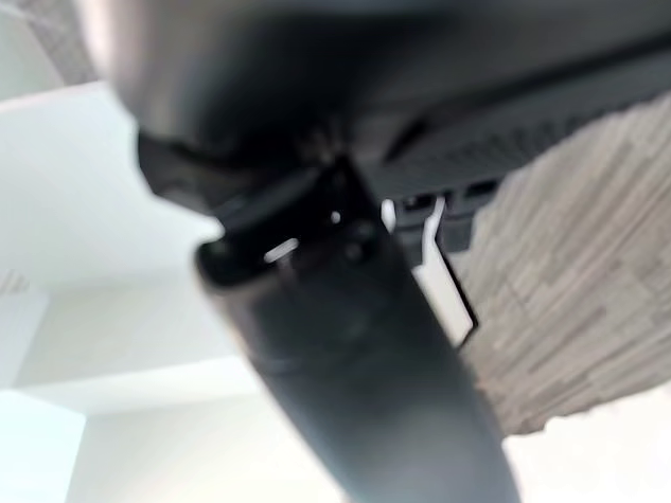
Between the point at [607, 133] and the point at [513, 233], the one that comes first in depth is the point at [607, 133].
The distance from the camera to the point at [366, 473] is 6.0cm.
The depth of the point at [324, 307] is 5.5cm.
The z-distance from the camera to the point at [590, 138] is 97.1cm.
The point at [607, 133] and the point at [530, 286] sit about 62.2cm from each other.
The z-distance from the camera to the point at [530, 286] is 131.5cm.
The distance from the camera to the point at [529, 286] comes out to 132.3cm.
